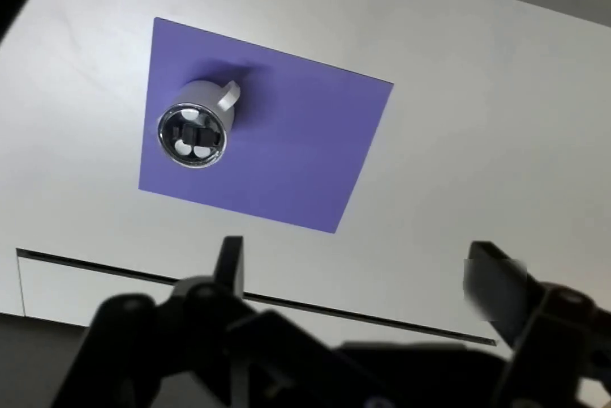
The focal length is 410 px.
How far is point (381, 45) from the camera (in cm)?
54.6
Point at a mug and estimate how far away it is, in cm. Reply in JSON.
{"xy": [198, 118], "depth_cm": 51.1}
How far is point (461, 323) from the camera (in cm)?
83.1
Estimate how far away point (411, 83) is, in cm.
57.2
